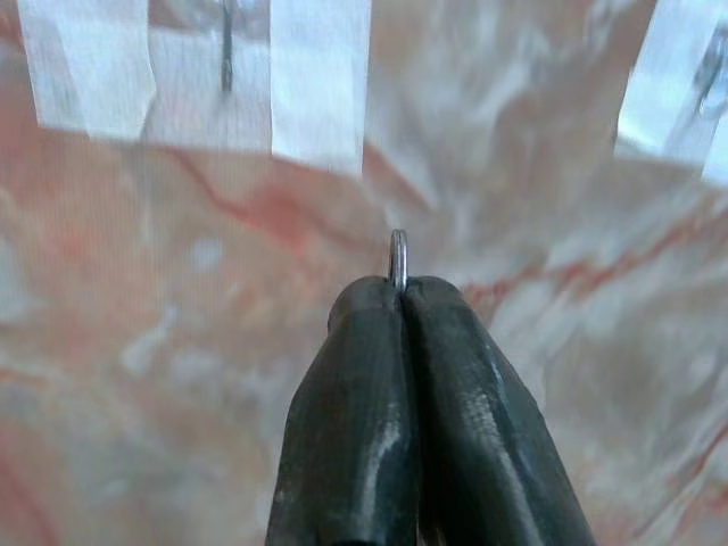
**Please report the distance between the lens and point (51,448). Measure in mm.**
186 millimetres.

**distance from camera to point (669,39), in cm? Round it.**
20 centimetres.

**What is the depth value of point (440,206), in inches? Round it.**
8 inches.

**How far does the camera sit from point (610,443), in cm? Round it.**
32 centimetres.

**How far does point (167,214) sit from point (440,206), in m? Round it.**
0.11 metres.

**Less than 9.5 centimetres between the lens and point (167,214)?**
No.

